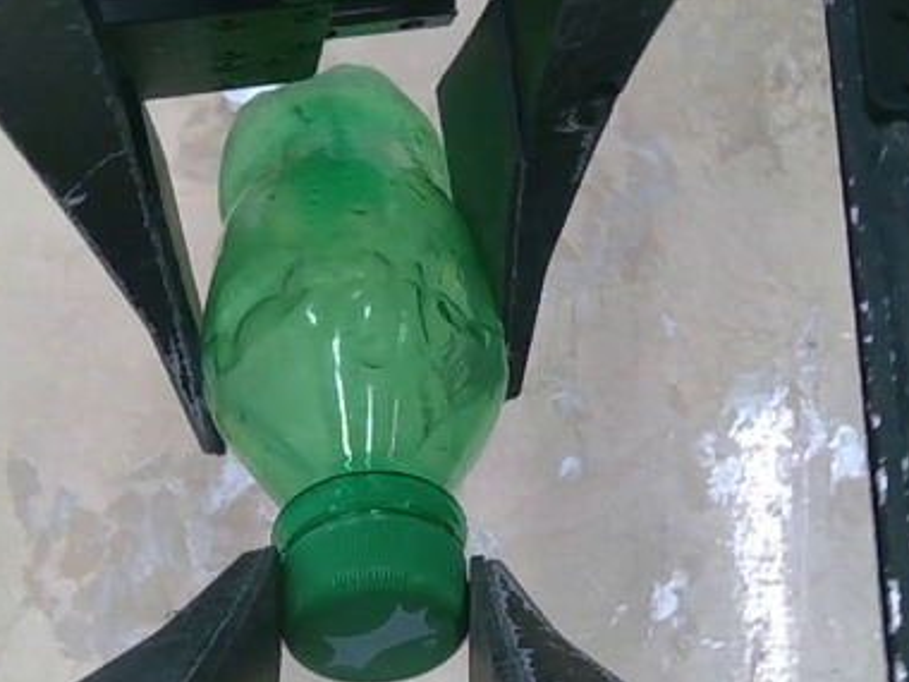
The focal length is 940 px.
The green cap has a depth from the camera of 135 millimeters.
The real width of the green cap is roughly 27 millimeters.
